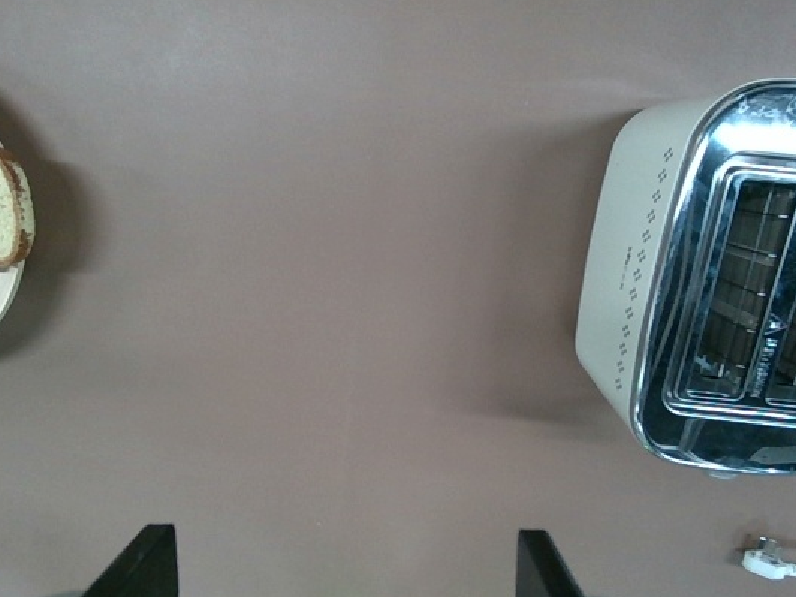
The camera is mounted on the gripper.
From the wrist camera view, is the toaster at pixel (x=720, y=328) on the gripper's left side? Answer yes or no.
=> No
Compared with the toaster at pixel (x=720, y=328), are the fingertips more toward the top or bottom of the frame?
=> The fingertips are nearer the bottom of the frame than the toaster at pixel (x=720, y=328).
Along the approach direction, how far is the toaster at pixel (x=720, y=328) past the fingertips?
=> Estimated 23.0 centimetres.
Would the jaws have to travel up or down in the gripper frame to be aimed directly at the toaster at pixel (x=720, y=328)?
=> Move the gripper up.
